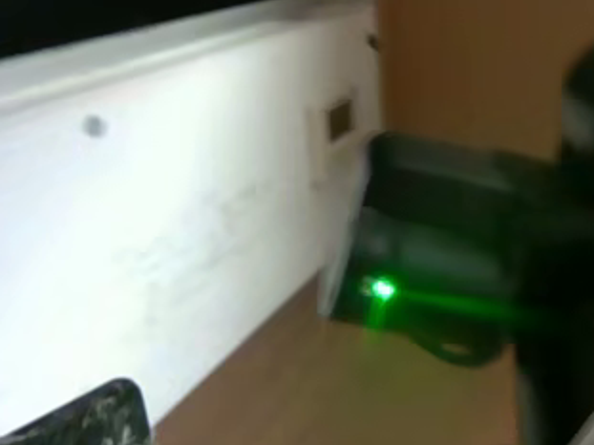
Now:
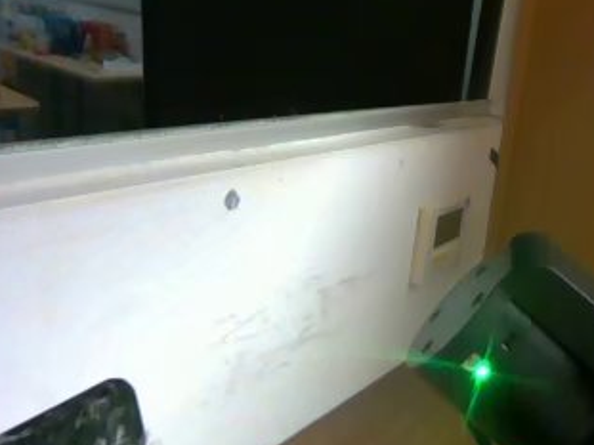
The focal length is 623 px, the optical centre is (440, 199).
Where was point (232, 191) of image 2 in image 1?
[92, 117]
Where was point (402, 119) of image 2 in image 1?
[264, 15]
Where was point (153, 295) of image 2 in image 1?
[36, 239]
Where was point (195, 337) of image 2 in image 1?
[97, 275]
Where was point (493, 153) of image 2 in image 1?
[371, 38]
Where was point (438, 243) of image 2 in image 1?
[333, 138]
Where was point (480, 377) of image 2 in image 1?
moved
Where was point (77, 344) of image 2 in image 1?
out of view
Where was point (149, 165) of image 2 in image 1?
out of view
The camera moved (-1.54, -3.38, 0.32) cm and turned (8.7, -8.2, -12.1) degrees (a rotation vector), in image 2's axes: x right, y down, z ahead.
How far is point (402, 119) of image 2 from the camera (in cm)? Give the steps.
Same point in image 1: (264, 15)
Lens distortion: small
With the camera's turn undone = (264, 15) rotated by (-8.7, 8.2, 12.1) degrees = (391, 95)
Shift in y = 95 - 119 = -24 px
Pixels from centre = 95 - 199 = -104 px
Depth = (focal length * move down - pixels from centre * move ahead) / shift = (623 * (-3.38) - (-104) * 0.32) / (-24) = (-2105.74 - (-33.28)) / (-24) = -2072.46 / (-24) = 86.4 cm
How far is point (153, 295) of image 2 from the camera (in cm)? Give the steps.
Same point in image 1: (36, 239)
Lens distortion: small
With the camera's turn undone = (36, 239) rotated by (-8.7, 8.2, 12.1) degrees = (140, 256)
Shift in y = 256 - 295 = -39 px
Pixels from centre = 256 - 199 = 57 px
Depth = (focal length * move down - pixels from centre * move ahead) / shift = (623 * (-3.38) - 57 * 0.32) / (-39) = (-2105.74 - 18.24) / (-39) = -2123.98 / (-39) = 54.5 cm
